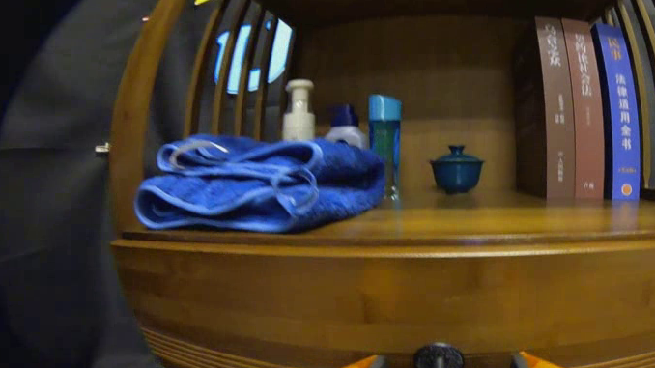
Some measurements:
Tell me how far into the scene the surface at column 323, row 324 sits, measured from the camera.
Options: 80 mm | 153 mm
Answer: 153 mm
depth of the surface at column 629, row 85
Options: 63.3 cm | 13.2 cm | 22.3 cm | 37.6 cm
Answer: 22.3 cm
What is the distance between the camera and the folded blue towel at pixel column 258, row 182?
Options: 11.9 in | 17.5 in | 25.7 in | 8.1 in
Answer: 8.1 in
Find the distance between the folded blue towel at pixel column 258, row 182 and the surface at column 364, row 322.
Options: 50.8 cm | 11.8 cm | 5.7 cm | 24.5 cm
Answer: 11.8 cm
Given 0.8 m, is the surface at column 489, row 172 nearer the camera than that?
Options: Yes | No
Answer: Yes
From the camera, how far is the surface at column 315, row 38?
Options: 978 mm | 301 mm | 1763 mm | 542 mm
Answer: 542 mm
